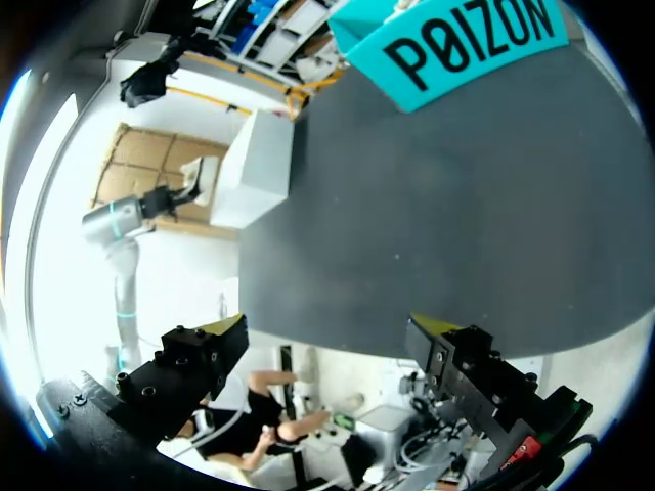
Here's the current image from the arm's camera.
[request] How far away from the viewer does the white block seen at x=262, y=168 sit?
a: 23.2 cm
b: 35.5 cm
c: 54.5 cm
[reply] c
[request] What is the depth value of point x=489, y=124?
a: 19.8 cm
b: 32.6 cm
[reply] a
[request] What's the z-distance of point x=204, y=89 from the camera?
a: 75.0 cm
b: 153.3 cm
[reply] b
